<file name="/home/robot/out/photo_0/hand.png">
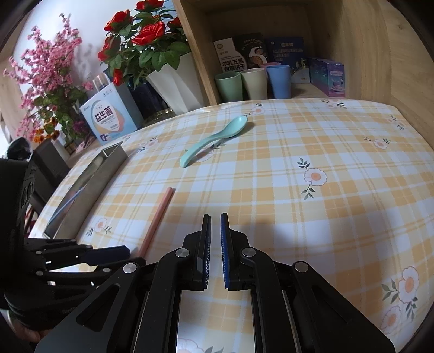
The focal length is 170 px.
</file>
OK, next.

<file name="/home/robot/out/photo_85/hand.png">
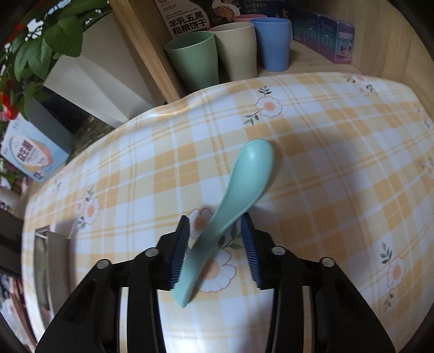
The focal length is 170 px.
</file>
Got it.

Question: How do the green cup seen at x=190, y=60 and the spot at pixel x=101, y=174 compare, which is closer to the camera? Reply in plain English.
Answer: Between the green cup seen at x=190, y=60 and the spot at pixel x=101, y=174, the one more in the foreground is the green cup seen at x=190, y=60.

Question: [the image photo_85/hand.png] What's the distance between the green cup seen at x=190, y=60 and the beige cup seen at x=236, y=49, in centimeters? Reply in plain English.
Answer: The beige cup seen at x=236, y=49 lies at a distance from the green cup seen at x=190, y=60 of about 7.6 cm.

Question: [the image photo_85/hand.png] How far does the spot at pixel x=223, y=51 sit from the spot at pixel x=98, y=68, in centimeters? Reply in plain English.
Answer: The distance from the spot at pixel x=98, y=68 to the spot at pixel x=223, y=51 is 17.7 cm.

